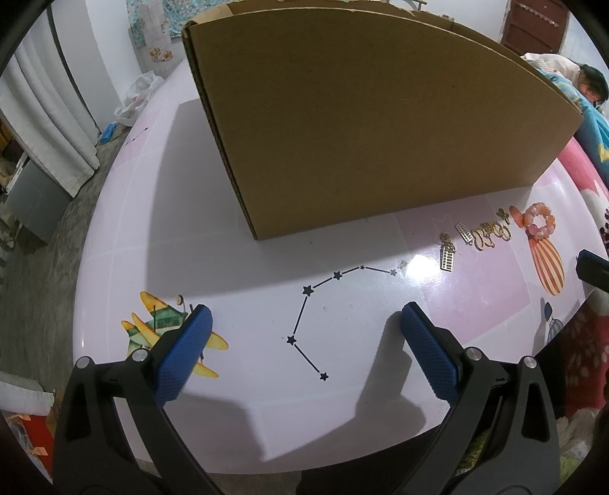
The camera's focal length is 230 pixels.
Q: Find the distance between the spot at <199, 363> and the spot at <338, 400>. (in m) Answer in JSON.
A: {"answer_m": 0.072}
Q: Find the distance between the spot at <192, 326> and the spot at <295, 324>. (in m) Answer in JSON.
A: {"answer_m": 0.050}
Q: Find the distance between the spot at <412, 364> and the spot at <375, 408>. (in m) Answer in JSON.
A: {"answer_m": 0.030}
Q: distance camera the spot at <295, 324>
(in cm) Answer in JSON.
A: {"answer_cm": 11.1}
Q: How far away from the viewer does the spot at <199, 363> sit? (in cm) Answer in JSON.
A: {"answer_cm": 10.0}
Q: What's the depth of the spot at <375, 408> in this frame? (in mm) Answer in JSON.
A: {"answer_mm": 90}
